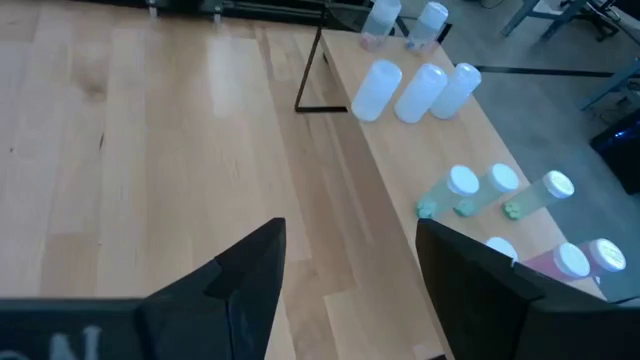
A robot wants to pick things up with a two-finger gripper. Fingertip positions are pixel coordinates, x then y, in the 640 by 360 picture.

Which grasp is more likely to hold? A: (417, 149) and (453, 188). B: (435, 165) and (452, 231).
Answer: B

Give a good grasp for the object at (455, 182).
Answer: [[424, 176], [463, 217]]

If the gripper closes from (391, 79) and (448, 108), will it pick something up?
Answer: Yes

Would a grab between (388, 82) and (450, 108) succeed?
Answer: Yes

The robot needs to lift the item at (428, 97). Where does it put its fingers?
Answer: [[399, 81], [440, 108]]

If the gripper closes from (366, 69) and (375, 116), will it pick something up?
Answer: Yes

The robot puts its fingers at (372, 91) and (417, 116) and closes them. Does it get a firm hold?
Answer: No

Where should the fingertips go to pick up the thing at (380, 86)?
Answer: [[352, 80], [397, 105]]

